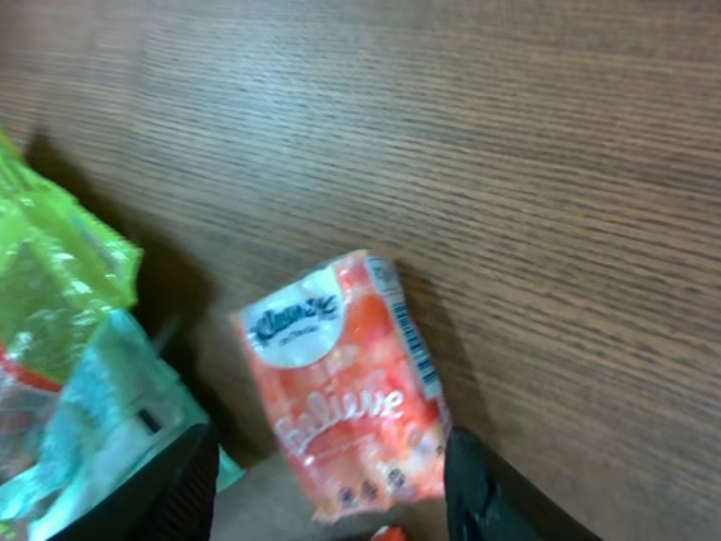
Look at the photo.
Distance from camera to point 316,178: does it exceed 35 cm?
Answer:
Nope.
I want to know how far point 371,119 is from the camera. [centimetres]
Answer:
Approx. 17.4 cm.
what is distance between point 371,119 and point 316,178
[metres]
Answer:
Approx. 0.029 m.
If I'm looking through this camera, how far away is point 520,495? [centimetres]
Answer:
Approx. 6.7 cm.
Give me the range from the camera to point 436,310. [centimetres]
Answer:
Approx. 16.3 cm.
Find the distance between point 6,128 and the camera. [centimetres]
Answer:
Approx. 25.6 cm.
